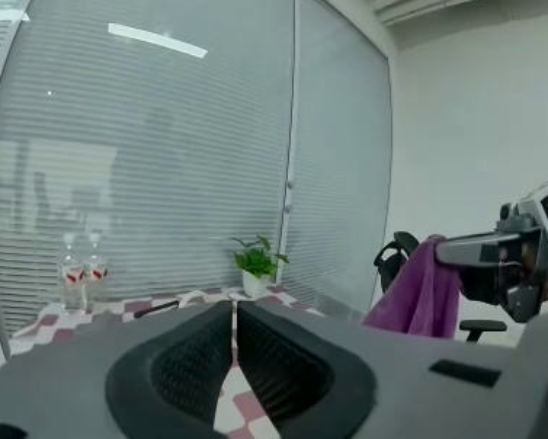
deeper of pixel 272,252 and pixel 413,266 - pixel 272,252
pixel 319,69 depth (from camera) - 103 cm
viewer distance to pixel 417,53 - 147 cm
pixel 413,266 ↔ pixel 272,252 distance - 75 cm
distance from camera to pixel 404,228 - 158 cm
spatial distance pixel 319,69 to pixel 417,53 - 127 cm
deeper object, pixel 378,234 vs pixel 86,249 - pixel 378,234
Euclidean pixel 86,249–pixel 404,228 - 185 cm
